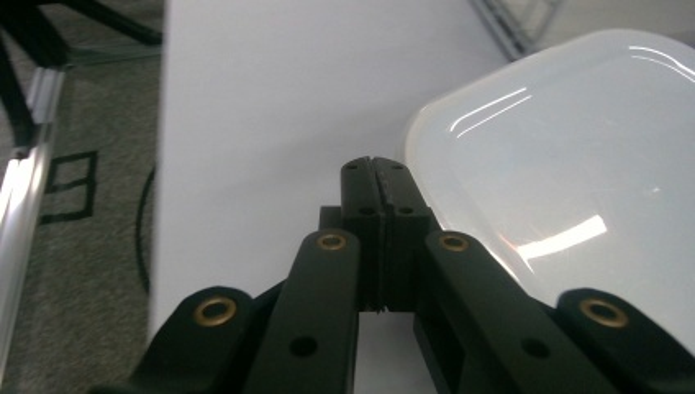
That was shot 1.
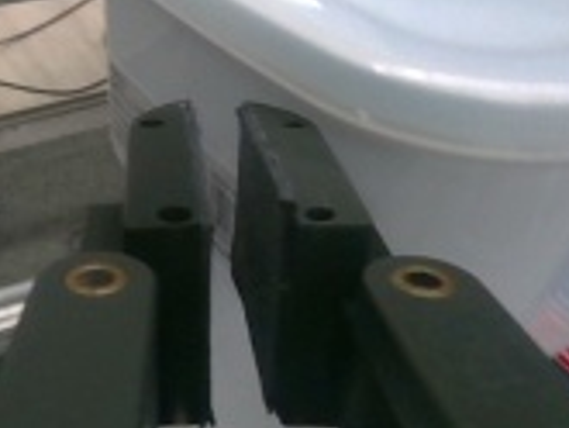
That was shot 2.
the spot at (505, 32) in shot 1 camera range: 0.211 m
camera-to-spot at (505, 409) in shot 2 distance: 0.064 m
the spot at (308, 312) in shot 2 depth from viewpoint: 0.086 m
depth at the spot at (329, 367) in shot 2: 0.088 m
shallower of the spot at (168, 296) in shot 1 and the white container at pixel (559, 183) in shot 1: The spot at (168, 296) in shot 1
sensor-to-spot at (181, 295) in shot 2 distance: 0.084 m
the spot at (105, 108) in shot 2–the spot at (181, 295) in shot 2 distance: 1.775 m
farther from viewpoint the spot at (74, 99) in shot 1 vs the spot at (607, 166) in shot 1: The spot at (74, 99) in shot 1
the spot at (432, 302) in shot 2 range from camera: 0.078 m
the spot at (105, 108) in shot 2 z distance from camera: 1.787 m
